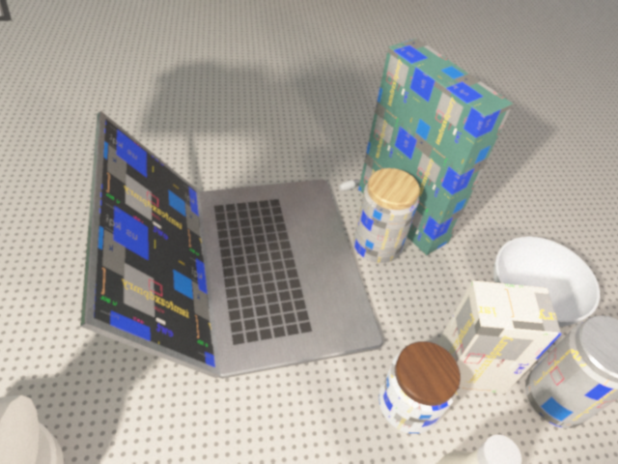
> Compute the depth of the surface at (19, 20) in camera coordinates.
1185 mm.
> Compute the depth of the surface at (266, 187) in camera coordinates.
869 mm.
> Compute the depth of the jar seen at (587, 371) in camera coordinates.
541 mm.
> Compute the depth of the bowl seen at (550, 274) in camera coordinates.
783 mm.
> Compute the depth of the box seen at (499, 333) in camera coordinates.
541 mm.
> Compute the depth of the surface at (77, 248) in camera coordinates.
767 mm.
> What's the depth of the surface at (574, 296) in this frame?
749 mm.
